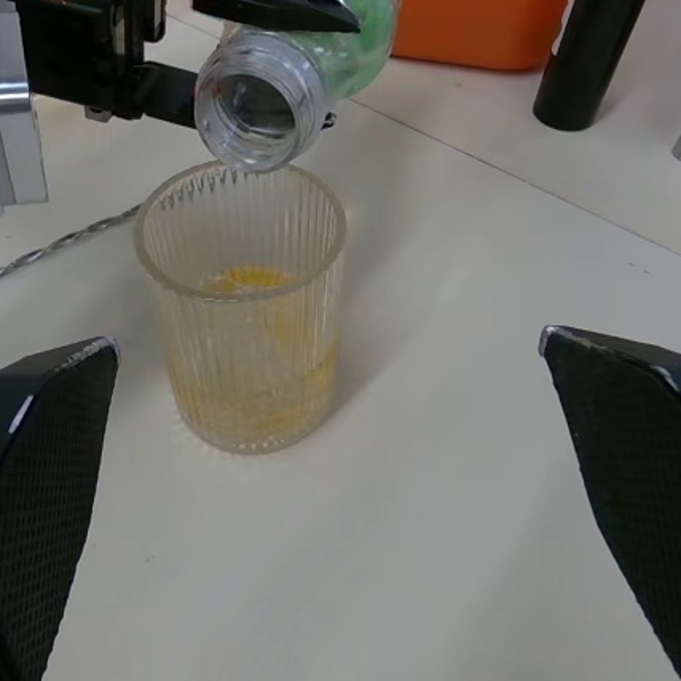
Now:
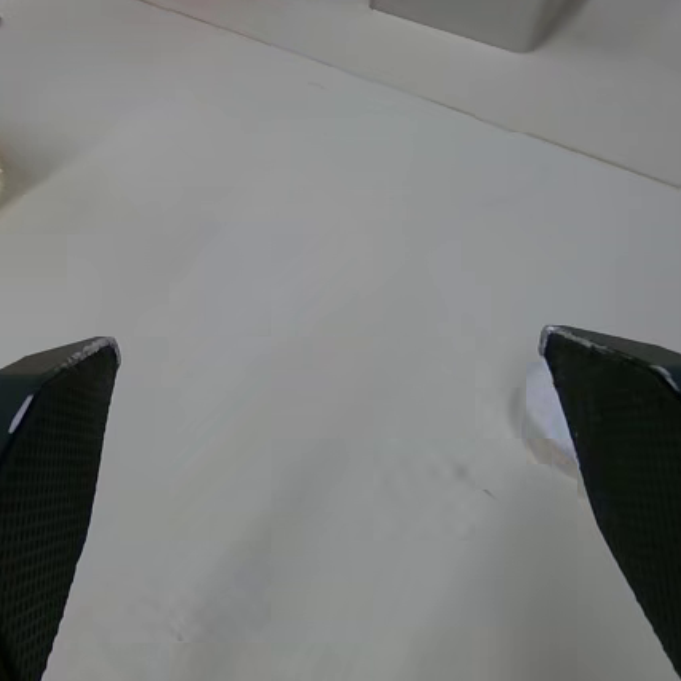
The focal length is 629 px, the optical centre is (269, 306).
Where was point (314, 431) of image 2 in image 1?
out of view
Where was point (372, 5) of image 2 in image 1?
[677, 154]
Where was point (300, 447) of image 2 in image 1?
out of view
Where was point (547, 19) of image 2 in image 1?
out of view
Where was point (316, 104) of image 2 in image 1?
[644, 294]
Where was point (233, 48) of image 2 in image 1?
[532, 205]
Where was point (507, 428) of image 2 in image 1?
out of view
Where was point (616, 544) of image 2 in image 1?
on the gripper
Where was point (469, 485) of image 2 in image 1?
out of view
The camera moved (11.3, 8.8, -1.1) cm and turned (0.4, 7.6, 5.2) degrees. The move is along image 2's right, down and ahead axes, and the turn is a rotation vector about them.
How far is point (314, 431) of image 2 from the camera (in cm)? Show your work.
Match in image 1: out of view, so can't triangulate
Depth by eye: about 20.0 cm
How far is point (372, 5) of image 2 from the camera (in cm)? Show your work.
Match in image 1: (677, 154)
Lens distortion: too large to triangulate
Depth by eye: about 39.0 cm
